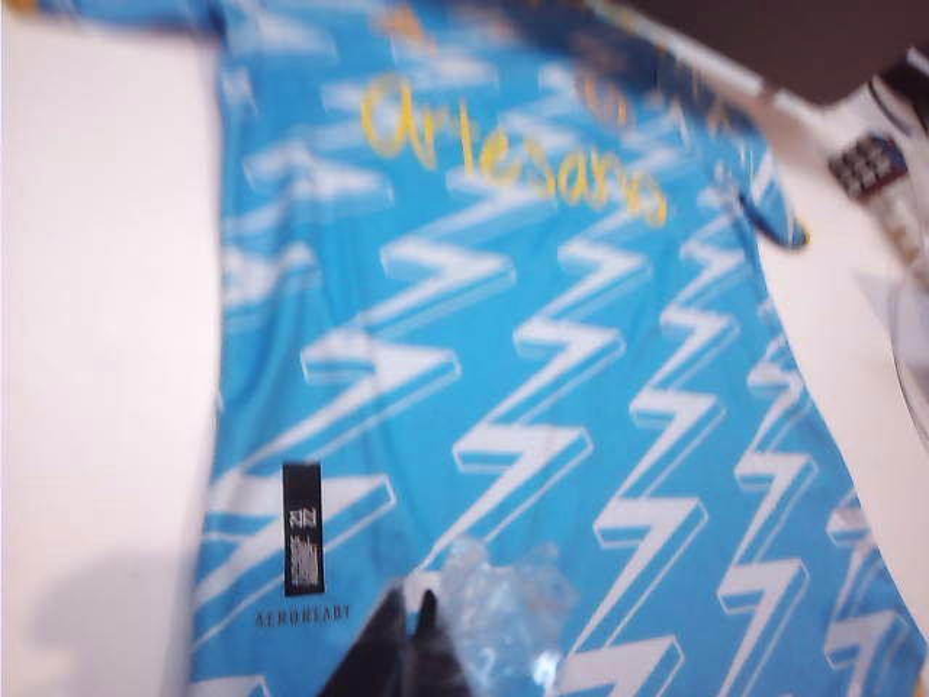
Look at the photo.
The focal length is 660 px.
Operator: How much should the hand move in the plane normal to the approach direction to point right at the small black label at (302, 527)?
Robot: 6.5 cm to the left; 11.9 cm down
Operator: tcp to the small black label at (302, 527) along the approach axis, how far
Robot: 13.9 cm
